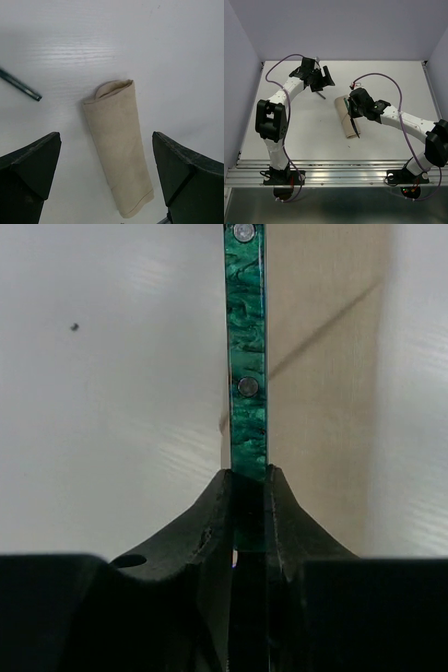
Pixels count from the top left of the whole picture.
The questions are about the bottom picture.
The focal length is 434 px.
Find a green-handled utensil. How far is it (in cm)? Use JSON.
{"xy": [245, 299], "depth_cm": 13.3}
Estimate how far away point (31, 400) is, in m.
0.295
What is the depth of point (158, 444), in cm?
28.1
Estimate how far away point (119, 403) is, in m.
0.282
